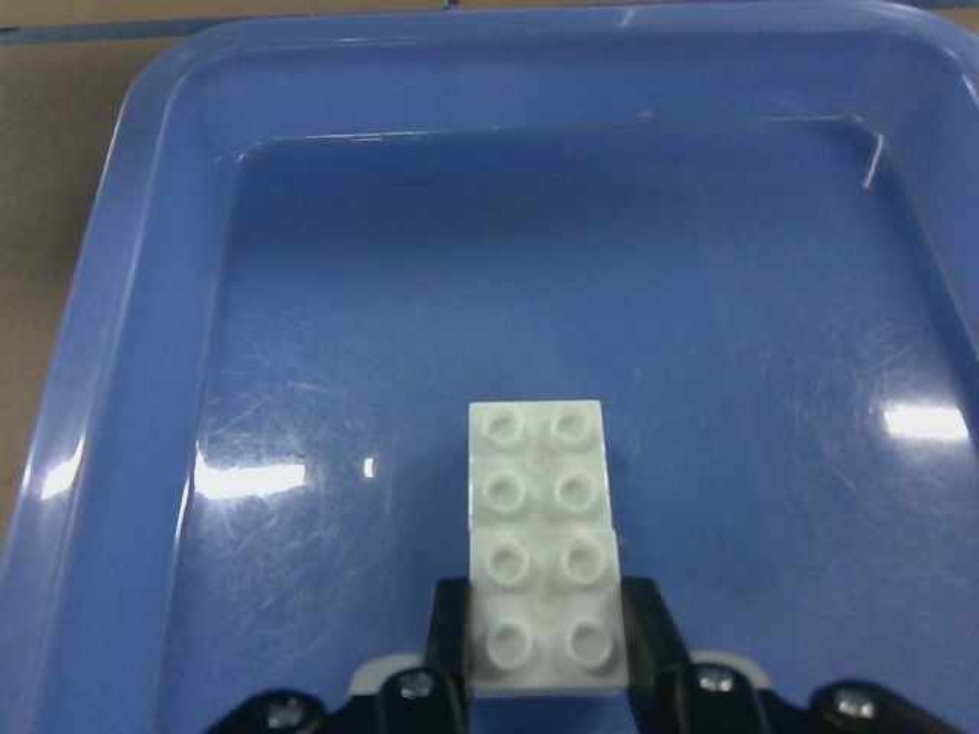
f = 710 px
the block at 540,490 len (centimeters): 6.4
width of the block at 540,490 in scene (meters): 0.032
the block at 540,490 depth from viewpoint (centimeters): 16.2
